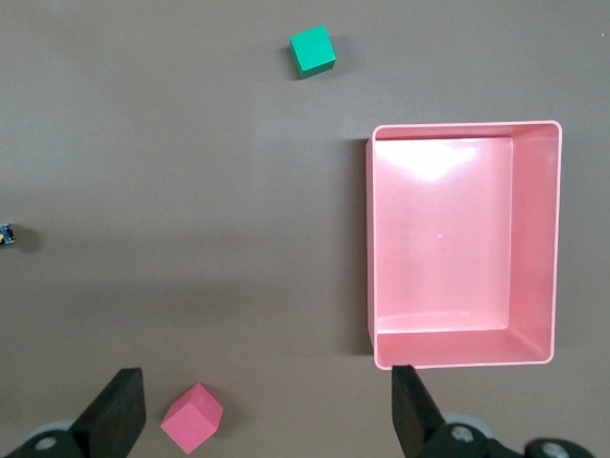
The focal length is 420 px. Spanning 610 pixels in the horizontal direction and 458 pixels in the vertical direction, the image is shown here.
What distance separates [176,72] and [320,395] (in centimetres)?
54.1

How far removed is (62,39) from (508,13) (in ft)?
2.122

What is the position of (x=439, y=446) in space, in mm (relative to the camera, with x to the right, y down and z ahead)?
(32, 52, 102)

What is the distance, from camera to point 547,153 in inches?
22.12

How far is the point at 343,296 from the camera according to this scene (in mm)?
653

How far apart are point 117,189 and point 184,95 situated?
0.173 m

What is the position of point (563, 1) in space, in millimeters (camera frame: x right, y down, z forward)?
(373, -328, 601)

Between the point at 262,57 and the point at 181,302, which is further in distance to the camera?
the point at 181,302

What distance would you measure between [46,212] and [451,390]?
688mm

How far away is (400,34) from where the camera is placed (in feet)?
1.979

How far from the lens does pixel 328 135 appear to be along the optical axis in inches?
24.47

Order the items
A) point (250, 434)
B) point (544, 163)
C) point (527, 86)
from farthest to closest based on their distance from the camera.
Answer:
point (250, 434) > point (527, 86) > point (544, 163)

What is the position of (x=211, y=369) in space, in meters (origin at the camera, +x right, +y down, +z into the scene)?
(-0.147, 0.221, 0.663)

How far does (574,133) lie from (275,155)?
1.468ft

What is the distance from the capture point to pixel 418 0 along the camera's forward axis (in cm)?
59.7

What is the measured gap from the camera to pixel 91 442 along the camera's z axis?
11.3 cm

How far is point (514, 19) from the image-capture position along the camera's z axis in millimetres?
603

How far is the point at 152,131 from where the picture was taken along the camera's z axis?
0.613 metres

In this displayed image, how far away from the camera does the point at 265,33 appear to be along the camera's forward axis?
59.9 cm

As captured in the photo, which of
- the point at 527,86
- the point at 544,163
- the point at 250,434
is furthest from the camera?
the point at 250,434

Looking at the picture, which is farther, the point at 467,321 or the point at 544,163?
the point at 467,321

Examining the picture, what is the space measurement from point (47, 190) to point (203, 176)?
0.780 feet
